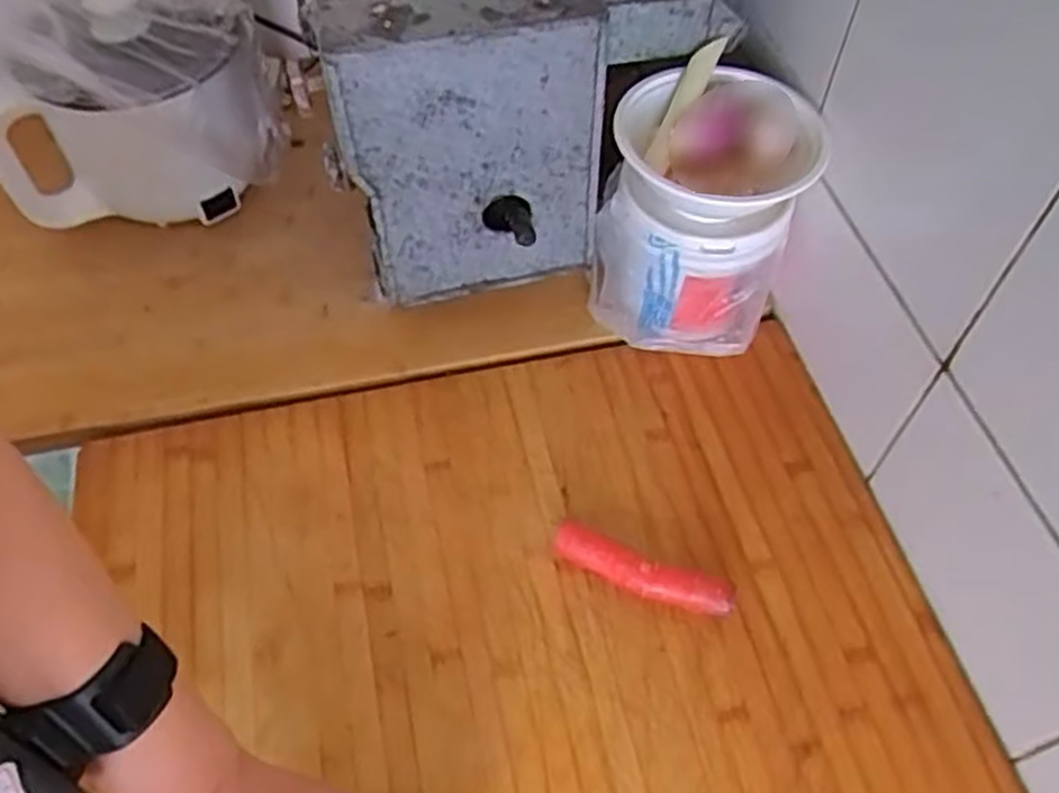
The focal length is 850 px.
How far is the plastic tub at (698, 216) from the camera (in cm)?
64.8
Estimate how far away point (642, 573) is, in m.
0.56
